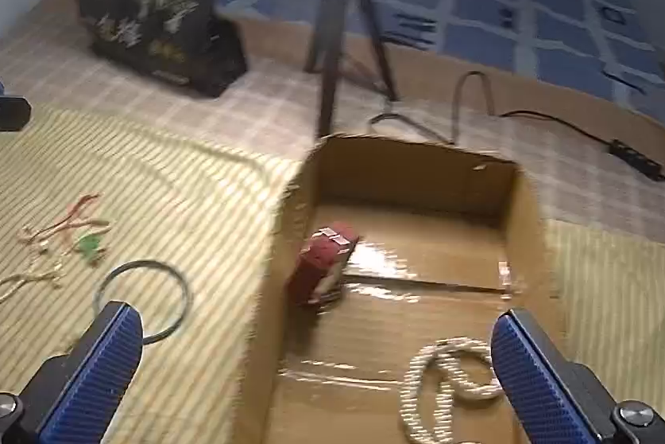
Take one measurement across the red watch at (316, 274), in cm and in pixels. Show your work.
True span ~ 5.7 cm
Endpoints: (303, 305), (339, 223)
Span in the image = sqrt((339 - 303)**2 + (305 - 223)**2) = 90 px
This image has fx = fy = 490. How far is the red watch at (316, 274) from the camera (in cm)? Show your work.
Depth = focal length * true span / span in the image = 490 * 5.7 / 90 = 31.0 cm
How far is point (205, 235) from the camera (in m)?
0.382
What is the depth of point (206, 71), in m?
0.505
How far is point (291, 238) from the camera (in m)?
0.339
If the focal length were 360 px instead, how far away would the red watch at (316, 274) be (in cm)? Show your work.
Depth = focal length * true span / span in the image = 360 * 5.7 / 90 = 22.8 cm
